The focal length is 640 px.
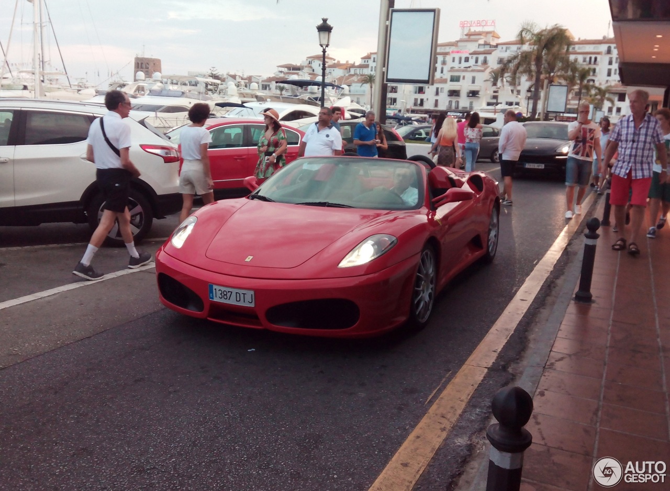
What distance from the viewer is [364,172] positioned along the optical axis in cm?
538

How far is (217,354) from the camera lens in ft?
13.3

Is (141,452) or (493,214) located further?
(493,214)

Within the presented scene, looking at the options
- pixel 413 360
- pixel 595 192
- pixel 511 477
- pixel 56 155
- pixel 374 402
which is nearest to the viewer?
pixel 511 477

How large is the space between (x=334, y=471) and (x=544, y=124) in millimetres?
17303

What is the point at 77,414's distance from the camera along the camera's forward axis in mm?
3201

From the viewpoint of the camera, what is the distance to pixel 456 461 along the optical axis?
291cm

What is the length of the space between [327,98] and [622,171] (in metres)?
37.9

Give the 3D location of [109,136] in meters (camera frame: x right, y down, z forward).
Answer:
(-2.08, -1.00, 5.94)

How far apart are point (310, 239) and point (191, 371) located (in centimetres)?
114

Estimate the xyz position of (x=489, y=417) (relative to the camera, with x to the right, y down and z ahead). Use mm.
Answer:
(809, 902, 3375)

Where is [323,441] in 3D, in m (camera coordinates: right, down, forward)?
(-0.06, 0.92, 3.03)

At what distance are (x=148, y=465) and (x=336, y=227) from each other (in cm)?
214

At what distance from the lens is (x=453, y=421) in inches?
130

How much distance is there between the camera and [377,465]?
9.34ft

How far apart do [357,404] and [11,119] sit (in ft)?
17.7

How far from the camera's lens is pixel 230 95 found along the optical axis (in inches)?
1617

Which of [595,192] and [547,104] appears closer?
[595,192]

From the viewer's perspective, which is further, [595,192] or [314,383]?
[595,192]

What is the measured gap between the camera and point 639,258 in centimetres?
728

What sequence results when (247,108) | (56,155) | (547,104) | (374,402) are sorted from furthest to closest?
(547,104) → (247,108) → (56,155) → (374,402)

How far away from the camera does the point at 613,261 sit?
7.02 meters

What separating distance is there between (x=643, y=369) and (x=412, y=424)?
5.58 ft
